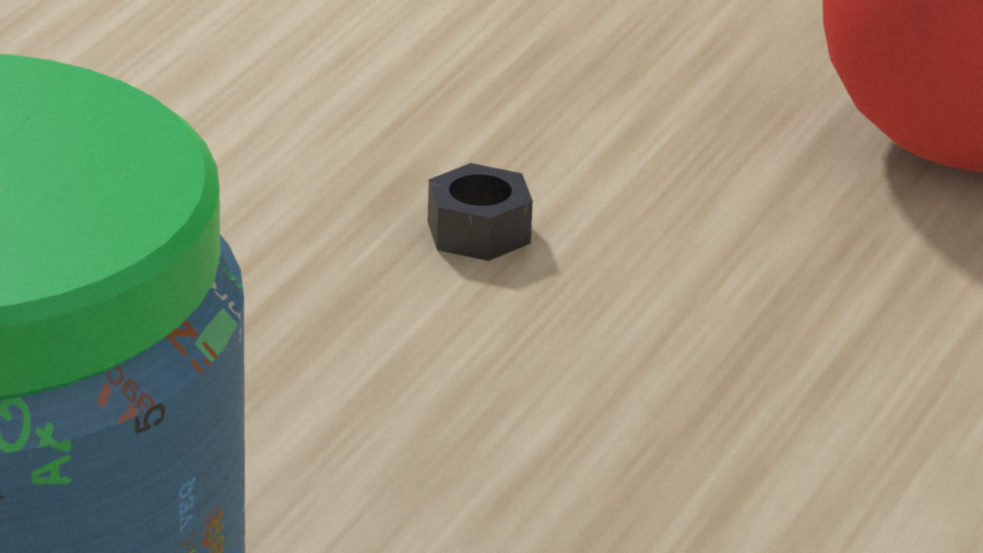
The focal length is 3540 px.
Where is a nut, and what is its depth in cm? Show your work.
Pixel: (479, 211)
Endpoints: (428, 209), (531, 214)
Span in the image = √((531 - 428)² + (214 - 209)²) = 103 px
True span ≈ 2.1 cm
Distance from the camera = focal length · true span / span in the image = 3540 · 2.1 / 103 = 72.2 cm
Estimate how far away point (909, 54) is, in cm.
70.9
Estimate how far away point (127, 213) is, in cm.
49.6
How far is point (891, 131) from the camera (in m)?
0.728
